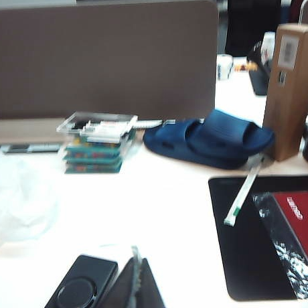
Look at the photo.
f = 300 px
Need the left-right offset of the power bank at <82, 285> wrt the fingertips.
[A] right: 11.4 centimetres
[B] left: 11.4 centimetres
B
What's the approach-axis offset to the power bank at <82, 285> from the fingertips?
[A] 30.6 centimetres
[B] 20.2 centimetres
B
wrist view, how much up or down to line the jaws with the power bank at <82, 285>?
[A] up: 31.3 centimetres
[B] down: 31.3 centimetres
B
